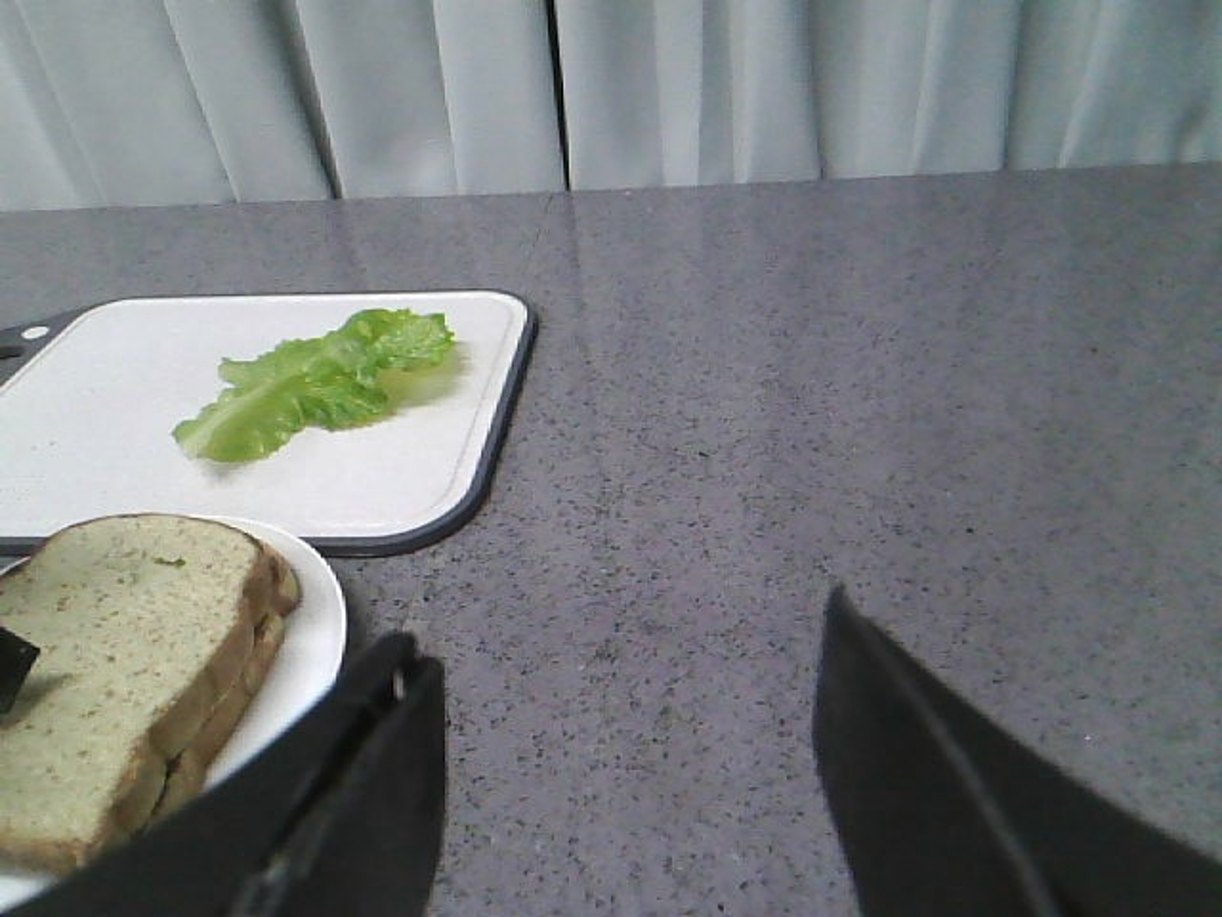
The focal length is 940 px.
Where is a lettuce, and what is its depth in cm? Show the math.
Location: (329, 381)
Edges: (172, 435), (452, 336)
Size in the image = sqrt((452 - 172)^2 + (435 - 336)^2) = 297 px
Real size ≈ 15.0 cm
Depth = focal length * real size / size in the image = 940 * 15.0 / 297 = 47.5 cm
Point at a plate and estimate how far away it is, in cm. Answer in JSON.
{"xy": [302, 673], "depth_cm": 35.7}
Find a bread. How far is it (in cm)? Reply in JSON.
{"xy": [155, 612], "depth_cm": 34.2}
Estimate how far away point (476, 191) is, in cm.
77.3
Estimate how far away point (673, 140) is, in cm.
74.1
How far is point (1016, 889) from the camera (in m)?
0.063
